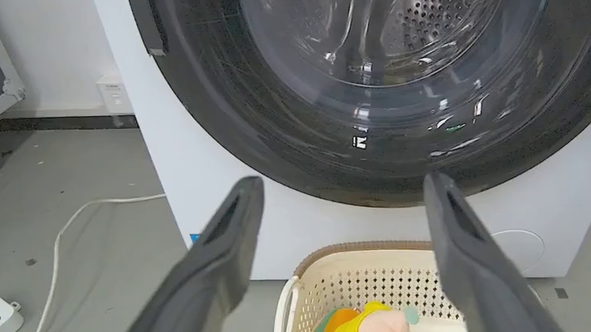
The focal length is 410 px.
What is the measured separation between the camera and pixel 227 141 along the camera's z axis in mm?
481

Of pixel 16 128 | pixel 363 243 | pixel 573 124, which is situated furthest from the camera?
pixel 16 128

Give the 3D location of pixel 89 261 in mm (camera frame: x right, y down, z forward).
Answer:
(-397, 185, 839)

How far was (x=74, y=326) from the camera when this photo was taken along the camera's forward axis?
2.364ft

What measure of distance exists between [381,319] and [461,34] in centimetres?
34.9

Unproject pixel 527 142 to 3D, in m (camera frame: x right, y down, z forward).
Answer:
(0.254, -0.026, 0.414)

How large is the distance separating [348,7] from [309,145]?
0.16 meters

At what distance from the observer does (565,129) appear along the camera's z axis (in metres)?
0.40

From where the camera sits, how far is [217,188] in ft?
1.88

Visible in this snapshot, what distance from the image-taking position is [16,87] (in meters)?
1.13

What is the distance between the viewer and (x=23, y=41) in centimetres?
111.7

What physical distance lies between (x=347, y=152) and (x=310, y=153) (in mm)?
44

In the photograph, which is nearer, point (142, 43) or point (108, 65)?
point (142, 43)

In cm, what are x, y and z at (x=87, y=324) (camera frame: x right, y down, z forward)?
(-34.5, 26.5, 72.1)

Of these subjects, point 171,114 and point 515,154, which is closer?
point 515,154

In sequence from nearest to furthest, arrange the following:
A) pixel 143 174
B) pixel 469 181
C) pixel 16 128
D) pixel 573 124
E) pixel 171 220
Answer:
1. pixel 573 124
2. pixel 469 181
3. pixel 171 220
4. pixel 143 174
5. pixel 16 128

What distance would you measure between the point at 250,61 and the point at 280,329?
295 mm

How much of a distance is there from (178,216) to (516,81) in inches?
19.07

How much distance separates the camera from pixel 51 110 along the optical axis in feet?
4.09

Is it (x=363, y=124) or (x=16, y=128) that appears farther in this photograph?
(x=16, y=128)

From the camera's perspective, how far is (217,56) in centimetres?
43.6

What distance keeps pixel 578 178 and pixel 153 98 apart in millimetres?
544

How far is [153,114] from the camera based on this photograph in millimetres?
514
